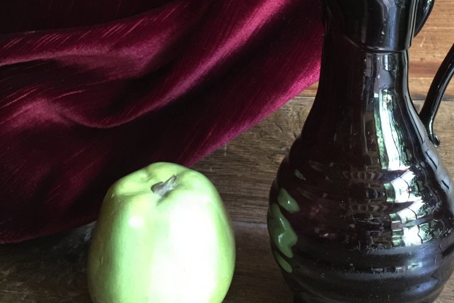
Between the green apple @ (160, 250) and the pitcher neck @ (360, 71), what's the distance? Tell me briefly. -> About 136 mm.
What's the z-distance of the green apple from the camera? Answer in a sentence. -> It's 472 mm away.
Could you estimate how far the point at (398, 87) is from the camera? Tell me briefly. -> 452 mm, roughly.
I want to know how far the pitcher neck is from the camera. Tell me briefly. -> 444 mm from the camera.
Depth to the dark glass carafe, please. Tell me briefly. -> Approximately 447 mm.
